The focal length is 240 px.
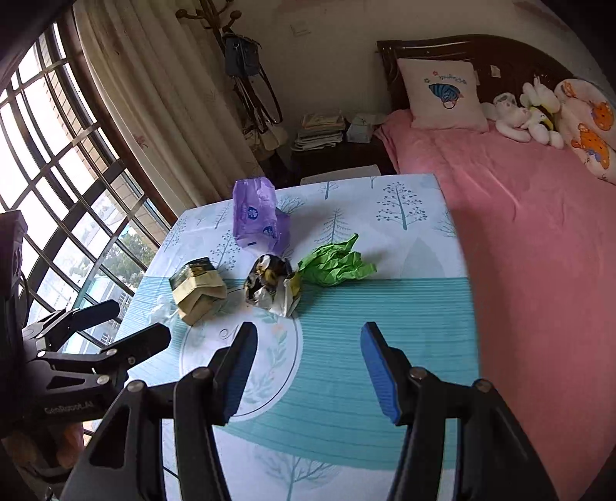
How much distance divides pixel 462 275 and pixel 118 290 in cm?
96.4

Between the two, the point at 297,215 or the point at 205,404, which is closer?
the point at 205,404

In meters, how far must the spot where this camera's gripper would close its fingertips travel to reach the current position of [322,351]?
0.146

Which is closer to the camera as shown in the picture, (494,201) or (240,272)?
(240,272)

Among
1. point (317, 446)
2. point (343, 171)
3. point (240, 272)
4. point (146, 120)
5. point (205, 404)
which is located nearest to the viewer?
point (205, 404)

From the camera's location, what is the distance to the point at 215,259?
1.398 ft

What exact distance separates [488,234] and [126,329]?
0.840 metres

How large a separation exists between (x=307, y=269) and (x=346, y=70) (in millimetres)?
1214

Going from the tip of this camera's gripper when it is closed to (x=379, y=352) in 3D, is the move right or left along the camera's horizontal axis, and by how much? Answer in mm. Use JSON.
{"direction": "right", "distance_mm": 28}

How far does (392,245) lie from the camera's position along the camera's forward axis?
0.322m

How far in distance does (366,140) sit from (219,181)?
64.7cm

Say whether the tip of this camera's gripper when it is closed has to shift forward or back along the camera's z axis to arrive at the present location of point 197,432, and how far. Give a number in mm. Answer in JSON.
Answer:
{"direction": "back", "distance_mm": 81}

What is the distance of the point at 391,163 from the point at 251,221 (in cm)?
75.9

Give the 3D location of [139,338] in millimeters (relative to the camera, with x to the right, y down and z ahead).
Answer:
(-102, 44, 110)

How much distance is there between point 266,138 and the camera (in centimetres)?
95.0

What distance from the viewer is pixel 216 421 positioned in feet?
0.198

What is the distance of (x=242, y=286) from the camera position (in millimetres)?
361

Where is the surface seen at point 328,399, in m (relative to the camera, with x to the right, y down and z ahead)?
(0.022, 0.143, 0.223)

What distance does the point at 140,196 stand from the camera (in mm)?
730

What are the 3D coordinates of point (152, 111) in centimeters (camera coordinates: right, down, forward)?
(-48.5, -47.5, 49.2)

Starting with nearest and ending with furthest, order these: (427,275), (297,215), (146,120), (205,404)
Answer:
(205,404)
(427,275)
(297,215)
(146,120)

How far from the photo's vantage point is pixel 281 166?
49.27 inches

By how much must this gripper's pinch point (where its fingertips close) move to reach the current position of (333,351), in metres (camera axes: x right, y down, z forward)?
(0.028, 0.062, 0.127)

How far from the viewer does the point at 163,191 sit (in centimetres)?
68.1

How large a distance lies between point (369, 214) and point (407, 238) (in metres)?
0.083

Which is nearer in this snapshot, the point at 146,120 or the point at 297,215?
the point at 297,215

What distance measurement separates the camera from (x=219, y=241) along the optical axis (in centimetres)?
46.0
